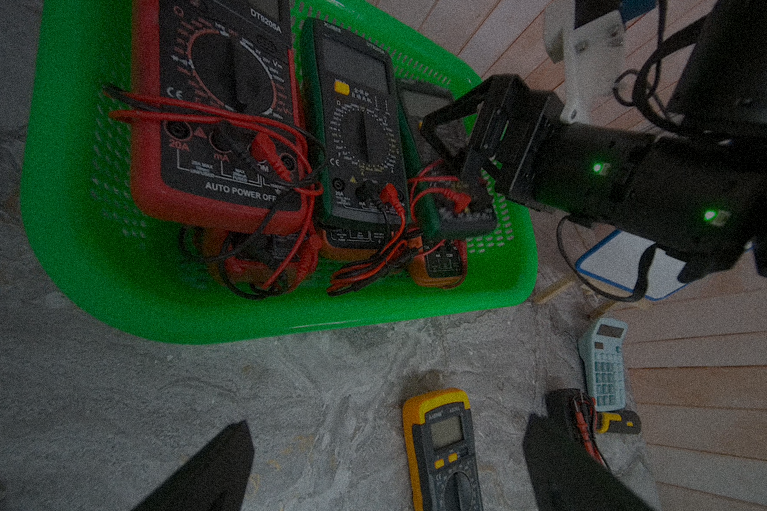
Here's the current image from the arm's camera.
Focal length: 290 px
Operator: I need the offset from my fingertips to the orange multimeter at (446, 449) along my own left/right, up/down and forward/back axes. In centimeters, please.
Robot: right 5.4 centimetres, down 17.6 centimetres and forward 10.7 centimetres
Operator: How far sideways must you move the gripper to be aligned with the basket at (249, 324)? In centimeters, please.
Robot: left 7.0 centimetres
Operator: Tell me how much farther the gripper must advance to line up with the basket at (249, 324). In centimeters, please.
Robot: 5.7 centimetres
